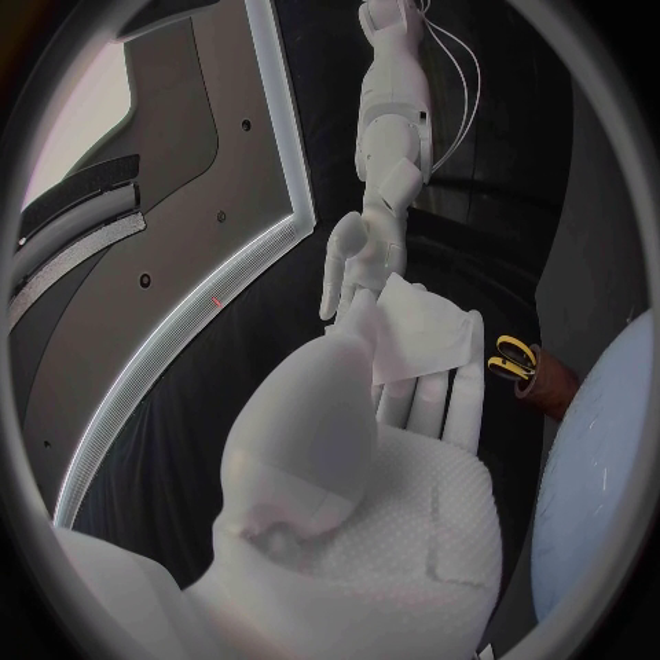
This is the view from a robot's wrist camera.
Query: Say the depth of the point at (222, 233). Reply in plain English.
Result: Depth: 1092 millimeters.
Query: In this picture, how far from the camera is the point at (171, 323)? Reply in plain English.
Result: The depth is 1024 millimeters.
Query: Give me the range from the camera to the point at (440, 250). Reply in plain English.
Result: Somewhere near 1015 millimeters.
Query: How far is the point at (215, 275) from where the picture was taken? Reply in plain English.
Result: Approximately 1160 millimeters.
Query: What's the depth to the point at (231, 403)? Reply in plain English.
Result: I'd estimate 861 millimeters.
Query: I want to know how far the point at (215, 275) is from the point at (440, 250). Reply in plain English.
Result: Estimated: 1531 millimeters.
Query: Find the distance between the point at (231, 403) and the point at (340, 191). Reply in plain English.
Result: Straight line: 1394 millimeters.
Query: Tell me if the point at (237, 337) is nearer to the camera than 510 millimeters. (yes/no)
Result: no
